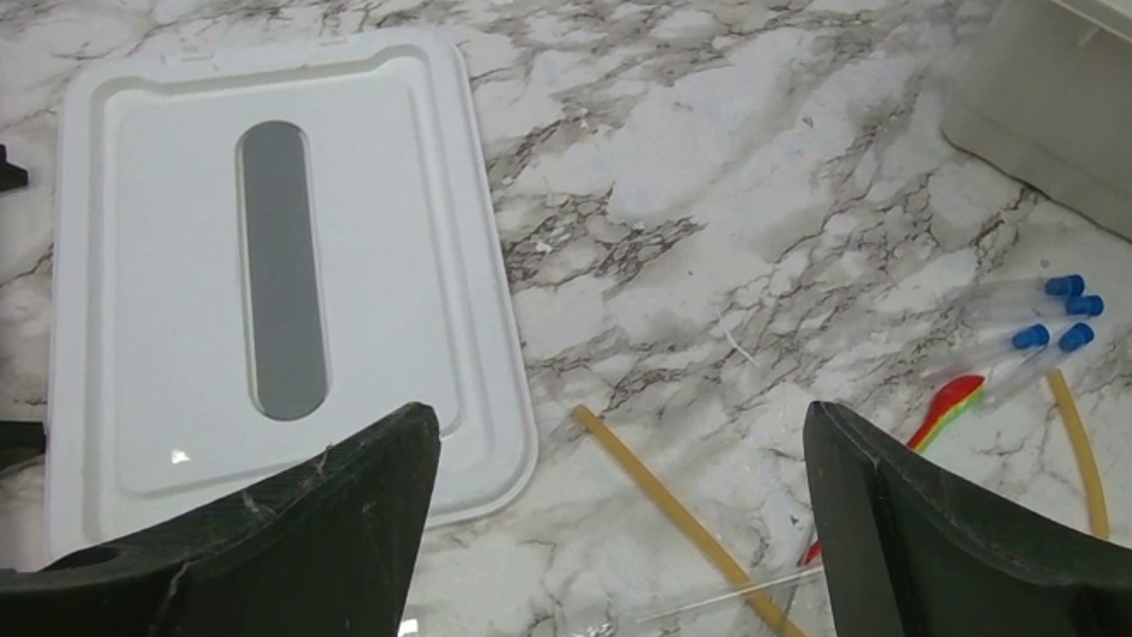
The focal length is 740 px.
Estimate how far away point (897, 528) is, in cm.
9.7
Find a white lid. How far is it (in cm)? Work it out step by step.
Location: (284, 284)
Edge pixels: (55, 308), (502, 269)
Apparent span = √((502 − 55)² + (308 − 269)²) = 449 px
Real span ≈ 21.2 cm
Depth = focal length × real span / apparent span = 740 × 21.2 / 449 = 34.9 cm
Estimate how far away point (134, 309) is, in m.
0.355
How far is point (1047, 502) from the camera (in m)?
0.385
